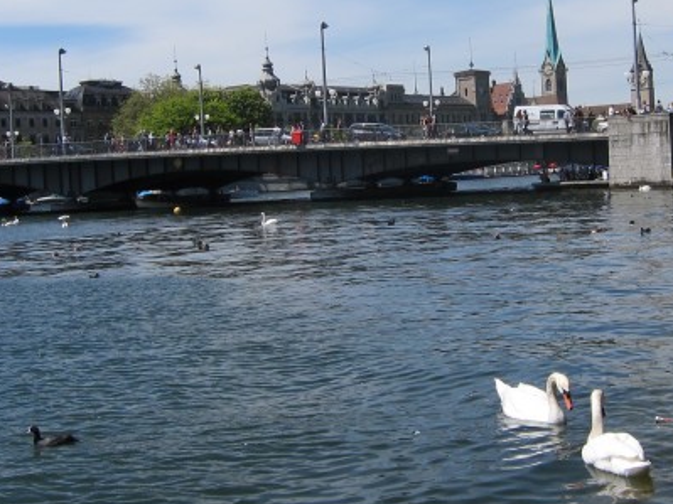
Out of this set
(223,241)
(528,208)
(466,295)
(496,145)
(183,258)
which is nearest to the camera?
(466,295)

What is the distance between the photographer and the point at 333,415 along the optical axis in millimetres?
10805

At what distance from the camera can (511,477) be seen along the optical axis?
27.1 ft

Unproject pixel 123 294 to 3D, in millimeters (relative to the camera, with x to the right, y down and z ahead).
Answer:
(-4161, 817, 24178)

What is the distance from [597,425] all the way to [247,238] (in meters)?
32.8

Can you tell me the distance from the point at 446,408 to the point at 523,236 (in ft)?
73.4

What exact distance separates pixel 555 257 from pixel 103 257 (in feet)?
50.0

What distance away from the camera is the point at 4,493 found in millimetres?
9237

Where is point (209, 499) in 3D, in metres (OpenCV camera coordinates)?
(-0.86, 1.70, 8.50)

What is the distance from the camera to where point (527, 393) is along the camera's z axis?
31.9 feet

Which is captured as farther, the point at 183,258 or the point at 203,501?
the point at 183,258

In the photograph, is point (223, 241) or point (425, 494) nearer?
point (425, 494)

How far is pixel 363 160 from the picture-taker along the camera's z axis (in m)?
69.3

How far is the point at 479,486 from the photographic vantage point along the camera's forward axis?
8169mm

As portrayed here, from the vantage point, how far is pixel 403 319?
17.0m

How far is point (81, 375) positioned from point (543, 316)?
596cm

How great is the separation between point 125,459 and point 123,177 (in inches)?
2467

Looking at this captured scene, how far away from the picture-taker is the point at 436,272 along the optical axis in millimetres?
24129

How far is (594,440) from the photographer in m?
8.18

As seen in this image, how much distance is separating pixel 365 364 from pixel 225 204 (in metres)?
64.6

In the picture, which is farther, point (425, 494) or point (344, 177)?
point (344, 177)

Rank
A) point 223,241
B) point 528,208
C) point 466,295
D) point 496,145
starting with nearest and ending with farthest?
point 466,295
point 223,241
point 528,208
point 496,145

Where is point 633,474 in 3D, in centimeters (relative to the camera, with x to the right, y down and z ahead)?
(190, 143, 772)
